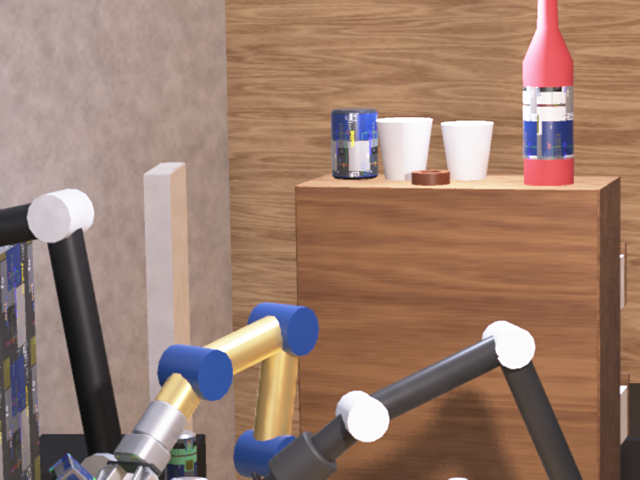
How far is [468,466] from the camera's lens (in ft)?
11.159

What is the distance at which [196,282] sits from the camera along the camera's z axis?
674.2 centimetres

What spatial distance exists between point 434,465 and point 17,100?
9.464ft

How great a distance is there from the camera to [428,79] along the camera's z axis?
6.411m

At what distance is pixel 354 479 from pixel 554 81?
690 mm

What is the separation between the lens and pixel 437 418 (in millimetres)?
3406

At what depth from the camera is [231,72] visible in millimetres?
6800

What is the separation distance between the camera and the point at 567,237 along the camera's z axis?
3.312 meters

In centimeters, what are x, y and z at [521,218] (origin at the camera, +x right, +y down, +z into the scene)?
(30.2, -3.2, 332.9)

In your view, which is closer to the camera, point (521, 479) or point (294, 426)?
point (521, 479)

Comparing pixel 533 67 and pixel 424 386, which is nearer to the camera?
pixel 424 386

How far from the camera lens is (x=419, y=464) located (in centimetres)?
342.3

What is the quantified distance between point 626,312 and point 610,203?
278.8cm

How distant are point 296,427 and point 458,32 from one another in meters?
1.346

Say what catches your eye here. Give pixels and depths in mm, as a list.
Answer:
- can (354, 143): 3497 mm

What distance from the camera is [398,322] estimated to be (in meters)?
3.404

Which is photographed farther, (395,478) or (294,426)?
(294,426)

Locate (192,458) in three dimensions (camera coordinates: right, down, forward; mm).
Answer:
(-211, 362, 3678)
